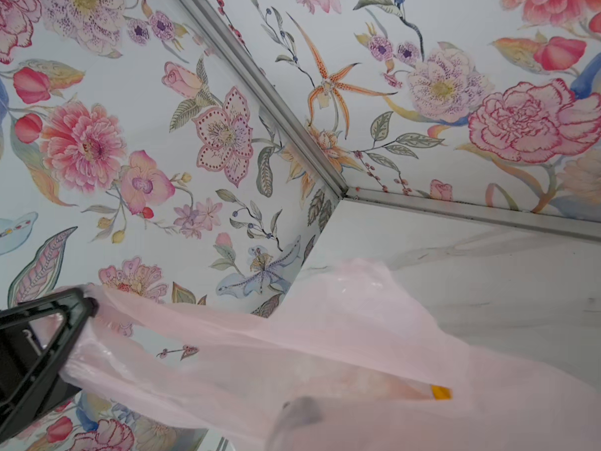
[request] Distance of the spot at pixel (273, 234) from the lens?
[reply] ~79.0cm
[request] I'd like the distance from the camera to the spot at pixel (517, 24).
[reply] ~35.6cm
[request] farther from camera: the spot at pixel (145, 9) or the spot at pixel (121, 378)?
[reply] the spot at pixel (145, 9)
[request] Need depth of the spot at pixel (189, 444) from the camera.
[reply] ~74.0cm
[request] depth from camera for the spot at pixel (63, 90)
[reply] ~51.3cm
